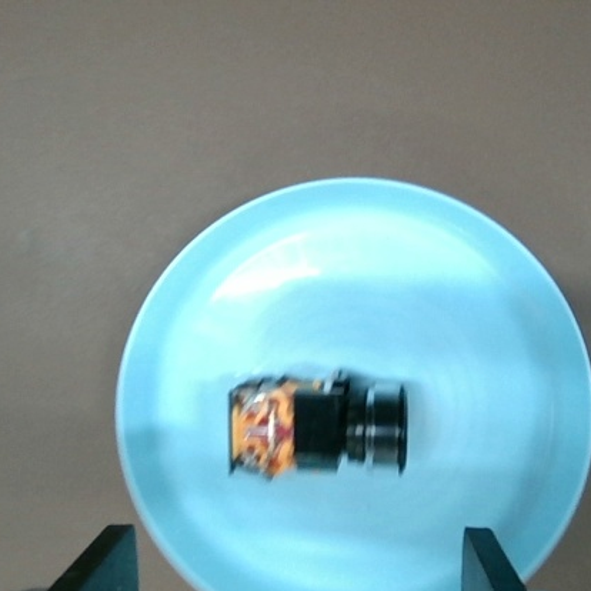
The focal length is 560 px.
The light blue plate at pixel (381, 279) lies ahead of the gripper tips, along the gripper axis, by 6 cm.
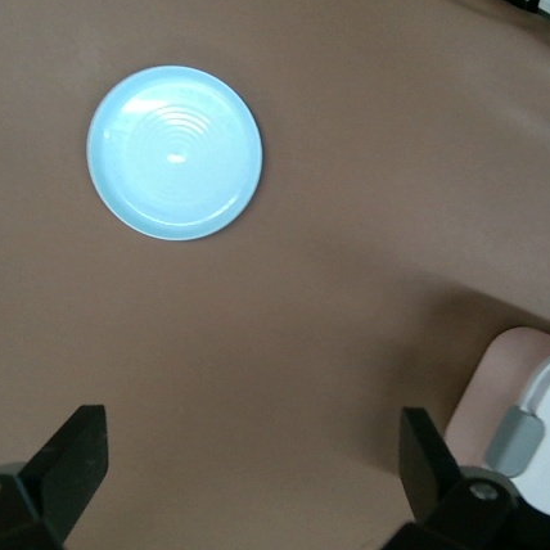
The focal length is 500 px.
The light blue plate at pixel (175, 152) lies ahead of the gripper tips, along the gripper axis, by 39 cm.
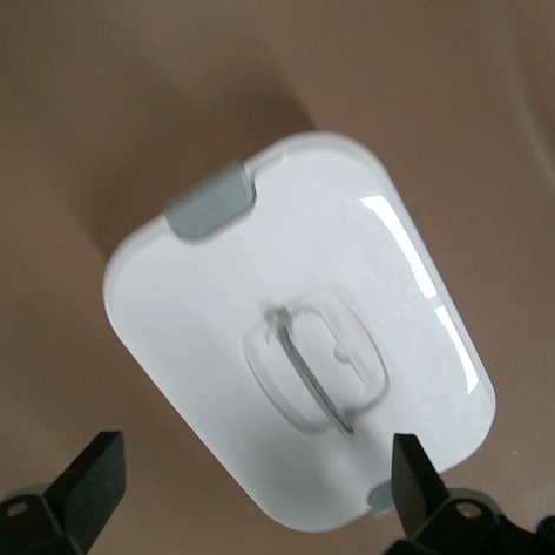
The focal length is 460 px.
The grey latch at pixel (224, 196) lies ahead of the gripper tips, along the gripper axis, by 16 cm.
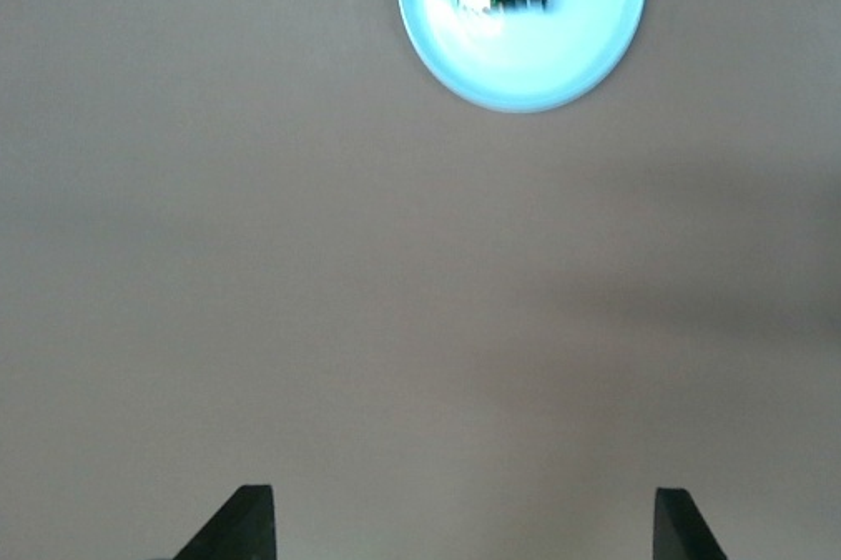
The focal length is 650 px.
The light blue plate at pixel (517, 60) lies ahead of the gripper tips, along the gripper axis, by 36 cm.
